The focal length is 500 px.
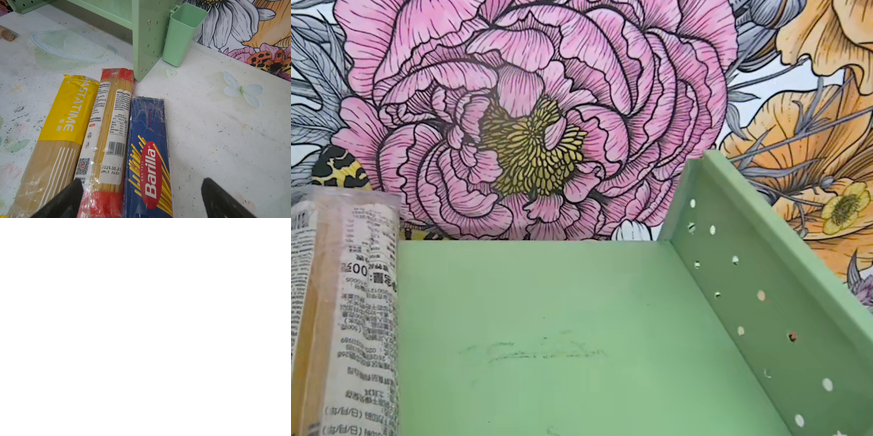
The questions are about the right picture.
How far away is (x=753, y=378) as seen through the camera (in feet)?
1.041

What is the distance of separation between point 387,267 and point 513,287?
8.4cm

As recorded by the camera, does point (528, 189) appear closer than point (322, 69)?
No

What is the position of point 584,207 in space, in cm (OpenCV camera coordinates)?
(-0.1, -1.0, 48.5)

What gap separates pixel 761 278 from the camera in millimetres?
316

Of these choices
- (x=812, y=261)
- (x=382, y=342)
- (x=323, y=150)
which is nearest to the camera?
(x=382, y=342)

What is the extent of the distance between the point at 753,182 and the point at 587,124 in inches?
7.91

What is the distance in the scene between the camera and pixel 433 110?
385mm

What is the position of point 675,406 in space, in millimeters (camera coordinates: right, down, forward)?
(50, 98, 284)

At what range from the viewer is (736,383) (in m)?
0.311

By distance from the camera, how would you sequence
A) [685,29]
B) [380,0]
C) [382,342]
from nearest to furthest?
[382,342], [380,0], [685,29]

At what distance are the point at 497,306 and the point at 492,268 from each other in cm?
3.4

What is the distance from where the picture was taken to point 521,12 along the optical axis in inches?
14.39

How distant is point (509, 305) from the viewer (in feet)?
1.021

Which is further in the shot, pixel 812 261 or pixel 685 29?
pixel 685 29

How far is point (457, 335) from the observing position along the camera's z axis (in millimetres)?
283

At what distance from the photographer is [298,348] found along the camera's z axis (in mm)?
207

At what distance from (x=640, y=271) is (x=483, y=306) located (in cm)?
12.3

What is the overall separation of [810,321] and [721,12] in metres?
0.247

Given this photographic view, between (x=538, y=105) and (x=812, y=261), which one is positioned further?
(x=538, y=105)

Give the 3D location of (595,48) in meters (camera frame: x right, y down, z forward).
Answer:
(0.008, -0.124, 0.400)

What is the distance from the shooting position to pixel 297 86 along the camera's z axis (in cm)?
34.3

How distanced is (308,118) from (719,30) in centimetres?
33.2
